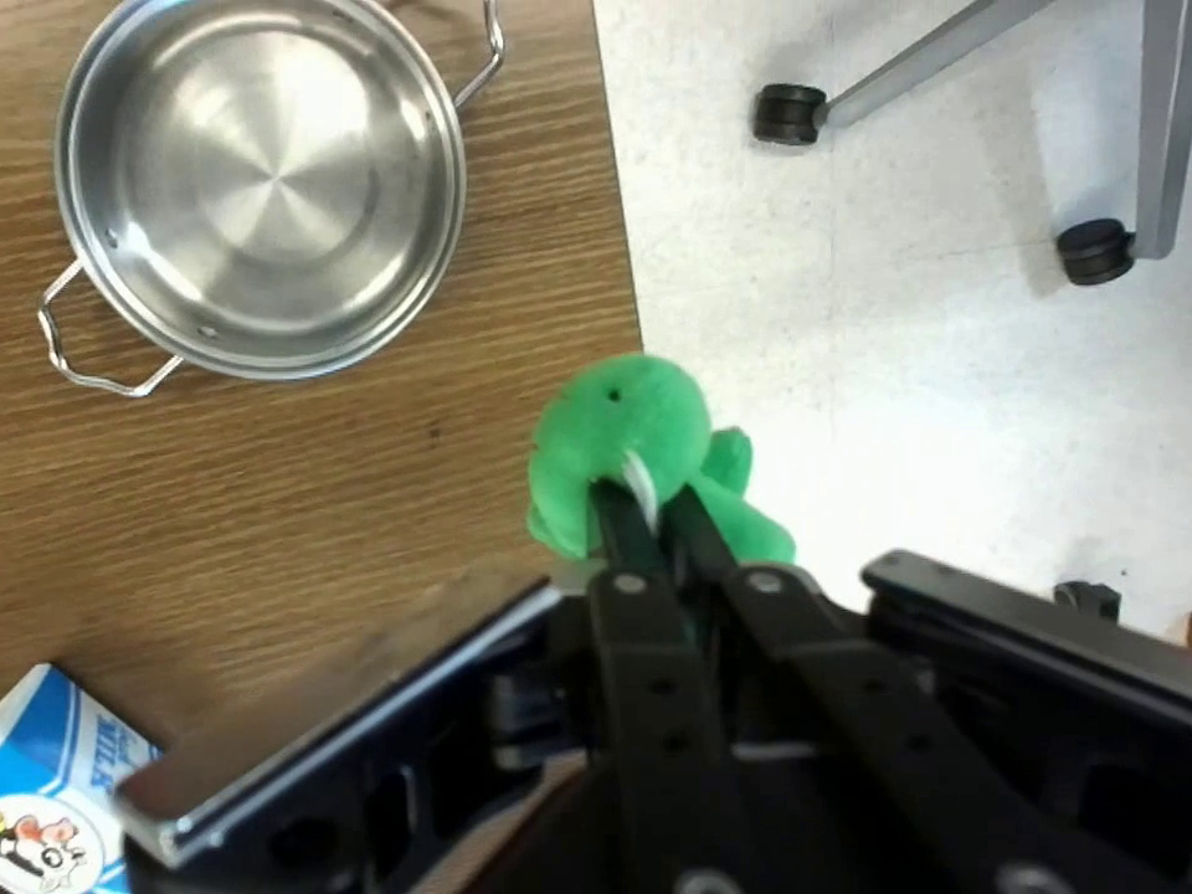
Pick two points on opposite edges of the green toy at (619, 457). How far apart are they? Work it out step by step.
Physical size ≈ 4.4 cm
Opposite edges: (530, 456), (752, 460)
Apparent size = √((752 - 530)² + (460 - 456)²) = 222 px
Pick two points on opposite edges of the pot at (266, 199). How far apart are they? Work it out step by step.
Physical size ≈ 10.1 cm
Opposite edges: (57, 199), (465, 199)
Apparent size = 465 - 57 = 408 px
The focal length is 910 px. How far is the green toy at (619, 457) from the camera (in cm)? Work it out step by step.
Distance from the camera = focal length × physical size / apparent size = 910 × 4.4 / 222 = 18.0 cm
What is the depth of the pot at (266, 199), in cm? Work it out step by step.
Distance from the camera = focal length × physical size / apparent size = 910 × 10.1 / 408 = 22.5 cm
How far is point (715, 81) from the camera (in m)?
0.92
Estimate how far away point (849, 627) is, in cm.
12.3
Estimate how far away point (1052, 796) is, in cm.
10.7
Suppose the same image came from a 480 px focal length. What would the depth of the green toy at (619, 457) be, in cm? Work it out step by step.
Distance from the camera = focal length × physical size / apparent size = 480 × 4.4 / 222 = 9.5 cm
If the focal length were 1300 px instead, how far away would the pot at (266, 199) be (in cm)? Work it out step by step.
Distance from the camera = focal length × physical size / apparent size = 1300 × 10.1 / 408 = 32.2 cm
